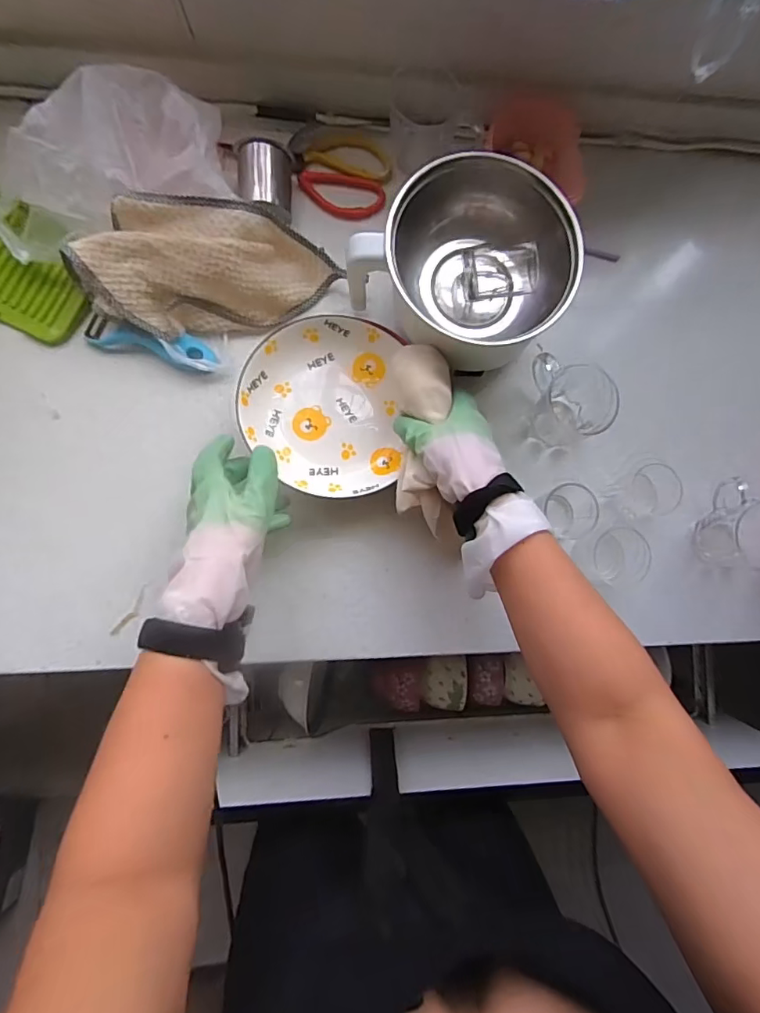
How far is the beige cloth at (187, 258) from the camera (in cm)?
48.6
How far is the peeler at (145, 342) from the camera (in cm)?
50.6
